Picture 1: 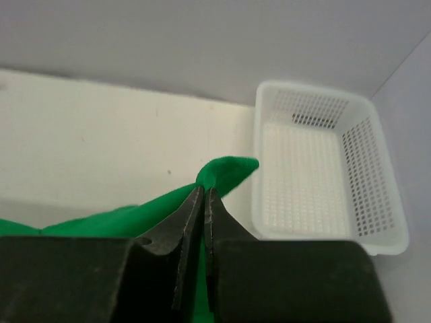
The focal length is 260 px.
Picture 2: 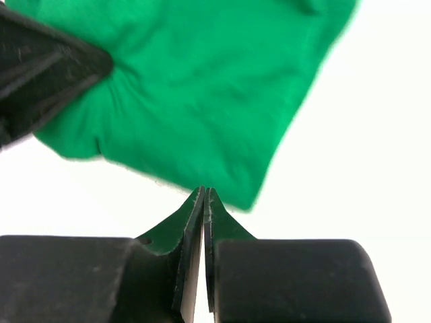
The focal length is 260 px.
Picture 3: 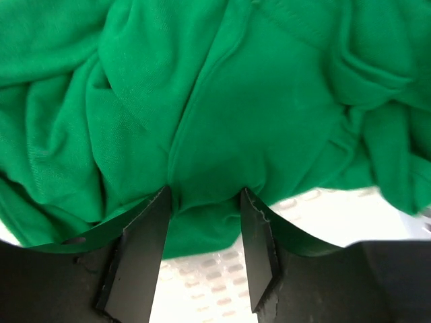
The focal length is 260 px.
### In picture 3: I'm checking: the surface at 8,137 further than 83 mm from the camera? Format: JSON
{"estimate": true}

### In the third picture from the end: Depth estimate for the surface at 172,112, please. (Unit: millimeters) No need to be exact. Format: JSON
{"estimate_mm": 639}

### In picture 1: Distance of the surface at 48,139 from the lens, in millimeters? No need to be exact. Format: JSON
{"estimate_mm": 570}

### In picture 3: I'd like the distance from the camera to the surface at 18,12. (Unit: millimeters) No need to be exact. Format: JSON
{"estimate_mm": 118}

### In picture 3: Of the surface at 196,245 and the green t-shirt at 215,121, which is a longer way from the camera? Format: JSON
{"estimate": "surface at 196,245"}

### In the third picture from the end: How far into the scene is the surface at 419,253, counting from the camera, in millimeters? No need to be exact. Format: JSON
{"estimate_mm": 426}

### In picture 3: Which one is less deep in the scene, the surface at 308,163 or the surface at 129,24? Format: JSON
{"estimate": "surface at 129,24"}

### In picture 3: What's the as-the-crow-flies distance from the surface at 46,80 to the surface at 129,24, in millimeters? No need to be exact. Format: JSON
{"estimate_mm": 55}

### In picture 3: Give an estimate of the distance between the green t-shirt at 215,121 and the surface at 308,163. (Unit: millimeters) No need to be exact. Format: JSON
{"estimate_mm": 60}

